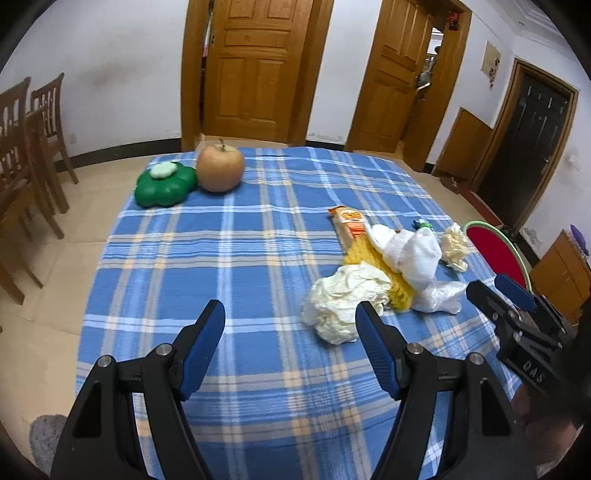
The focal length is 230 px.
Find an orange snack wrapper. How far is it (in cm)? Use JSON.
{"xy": [349, 221], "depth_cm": 25.2}
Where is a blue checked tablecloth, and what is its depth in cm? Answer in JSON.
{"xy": [240, 258], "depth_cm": 21.6}
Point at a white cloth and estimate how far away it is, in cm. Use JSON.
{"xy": [410, 254], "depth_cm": 16.7}
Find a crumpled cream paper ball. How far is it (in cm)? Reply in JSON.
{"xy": [343, 302], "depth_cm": 14.9}
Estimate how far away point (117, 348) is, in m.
0.125
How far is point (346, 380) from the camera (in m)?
0.146
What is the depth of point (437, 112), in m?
1.589
